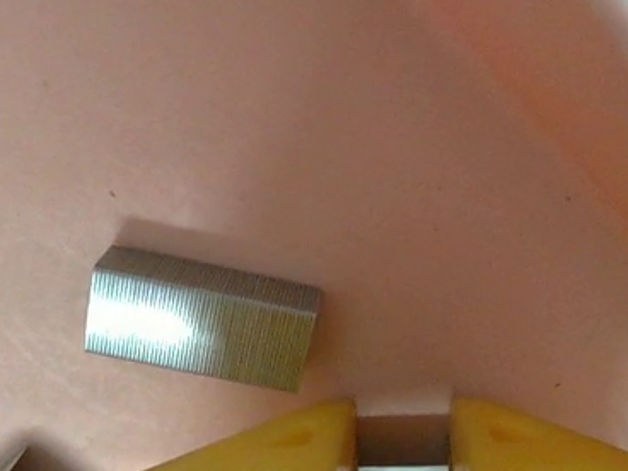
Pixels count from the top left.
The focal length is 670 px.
In camera coordinates, the pink tray near <193, 26> has a depth of 7.4 centimeters.
Between the surface at <294, 60> and the surface at <400, 451>, the one that lies farther from the camera is the surface at <400, 451>.
Looking through the camera, the surface at <424, 449> is about 9.5 centimeters away.
